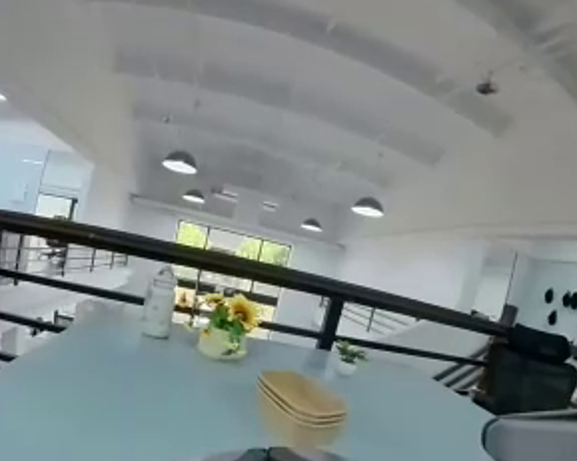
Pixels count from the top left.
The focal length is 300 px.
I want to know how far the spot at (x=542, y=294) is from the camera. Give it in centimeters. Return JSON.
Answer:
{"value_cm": 427.5}
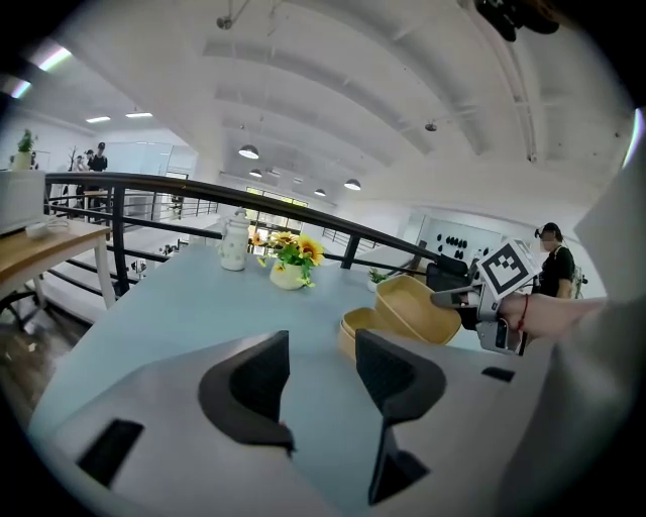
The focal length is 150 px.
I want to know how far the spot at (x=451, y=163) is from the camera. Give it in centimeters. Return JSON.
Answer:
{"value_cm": 260.5}
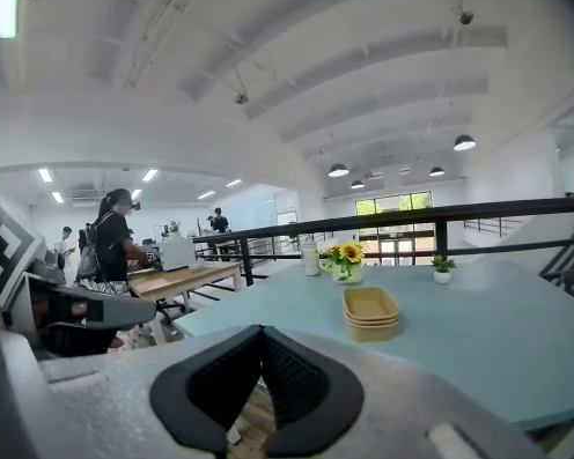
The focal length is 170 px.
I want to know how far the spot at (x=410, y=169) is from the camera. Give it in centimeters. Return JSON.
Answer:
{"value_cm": 507.1}
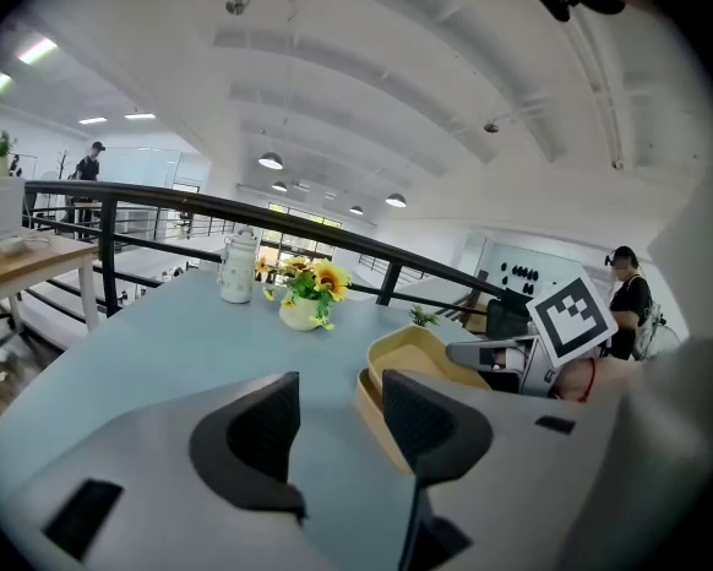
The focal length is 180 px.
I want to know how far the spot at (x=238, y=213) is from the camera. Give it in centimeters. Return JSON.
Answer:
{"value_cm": 59.9}
